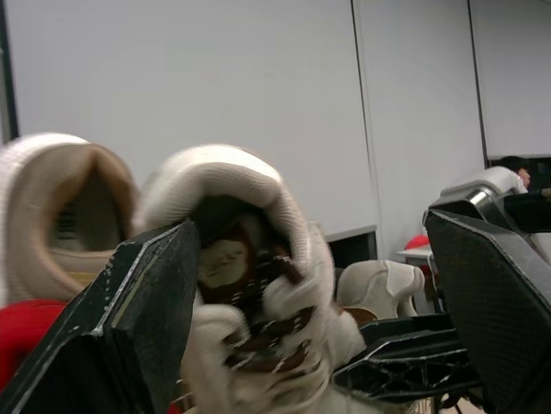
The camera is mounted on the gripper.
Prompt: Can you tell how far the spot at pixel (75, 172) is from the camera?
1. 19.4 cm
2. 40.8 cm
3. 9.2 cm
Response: 1

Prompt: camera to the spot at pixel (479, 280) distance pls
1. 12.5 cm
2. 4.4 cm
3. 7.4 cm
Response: 3

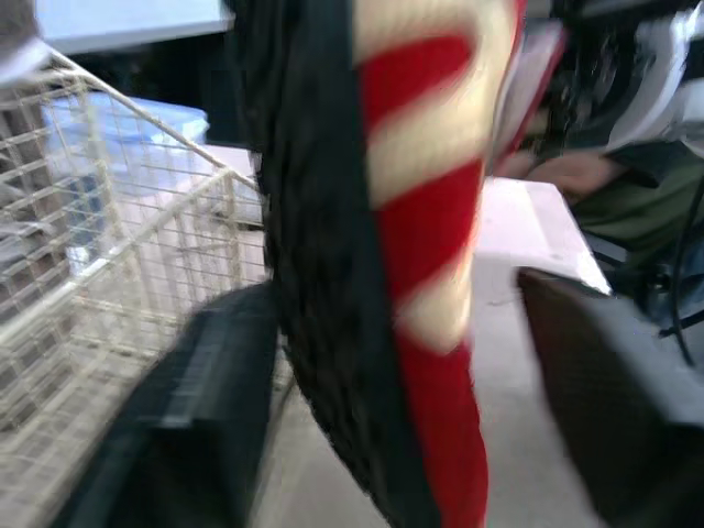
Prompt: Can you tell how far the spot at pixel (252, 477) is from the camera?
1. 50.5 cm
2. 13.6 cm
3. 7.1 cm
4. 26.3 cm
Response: 3

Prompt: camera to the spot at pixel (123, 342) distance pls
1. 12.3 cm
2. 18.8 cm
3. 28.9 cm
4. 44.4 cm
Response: 3

